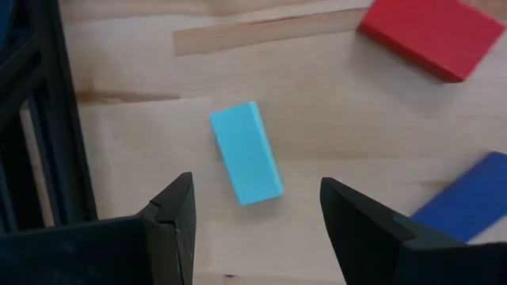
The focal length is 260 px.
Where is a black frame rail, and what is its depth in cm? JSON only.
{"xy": [47, 119], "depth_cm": 18.5}
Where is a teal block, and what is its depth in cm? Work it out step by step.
Location: (246, 152)
Endpoints: (231, 107), (261, 200)
Size in pixels = sqrt((261 - 231)**2 + (200 - 107)**2) = 98 px
Real size ~ 6.2 cm
Distance from the camera = focal length * real size / size in pixels = 260 * 6.2 / 98 = 16.4 cm
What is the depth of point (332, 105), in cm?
16.1
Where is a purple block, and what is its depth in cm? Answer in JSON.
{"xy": [467, 207], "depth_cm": 14.9}
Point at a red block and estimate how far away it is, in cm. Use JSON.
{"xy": [432, 36], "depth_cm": 13.1}
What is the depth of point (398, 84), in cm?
15.2
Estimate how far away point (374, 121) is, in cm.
15.8
